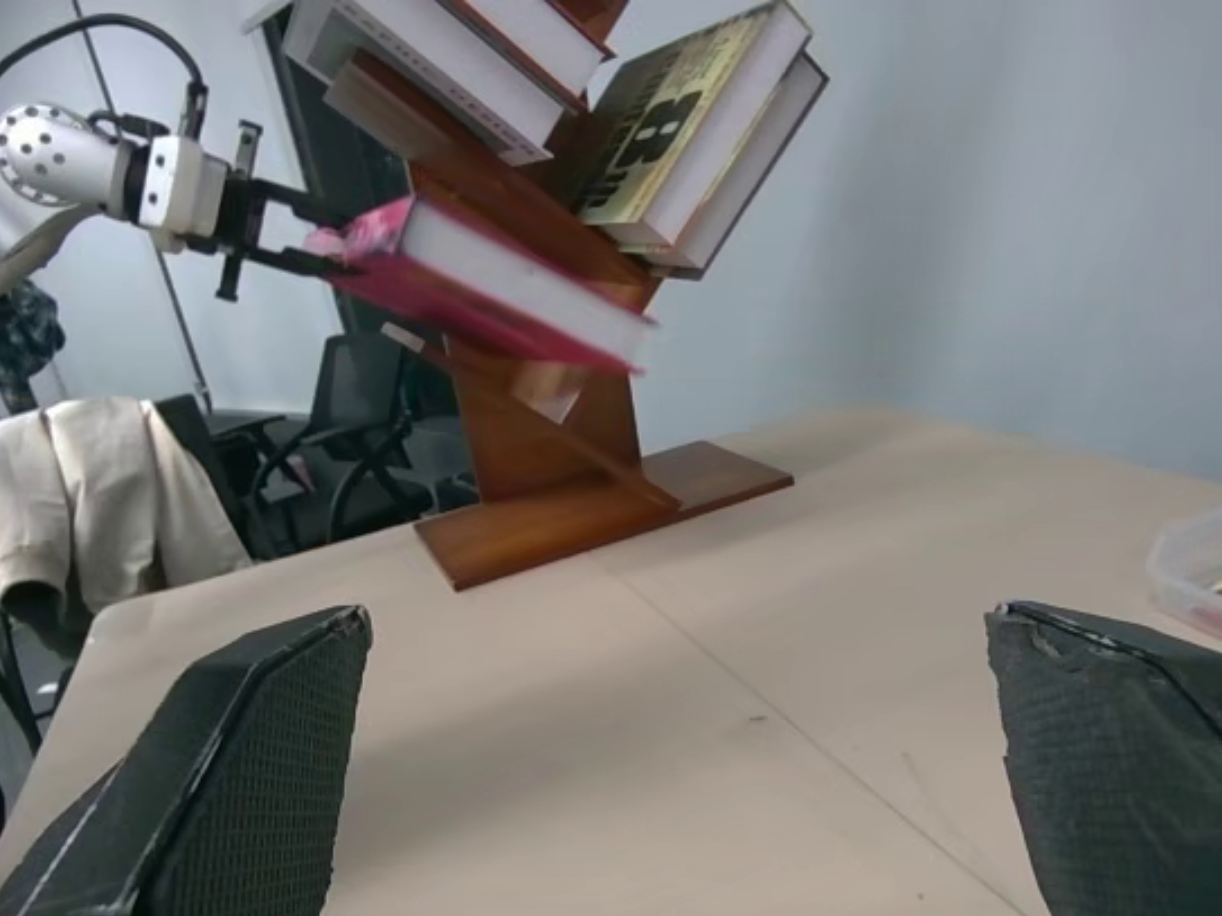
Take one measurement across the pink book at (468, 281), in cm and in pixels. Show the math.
True size ≈ 18.7 cm
Edges: (347, 227), (635, 355)
Size in pixels = sqrt((635 - 347)^2 + (355 - 227)^2) = 315 px
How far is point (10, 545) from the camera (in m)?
1.362
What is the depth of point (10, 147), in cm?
48.7
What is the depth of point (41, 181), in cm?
49.6
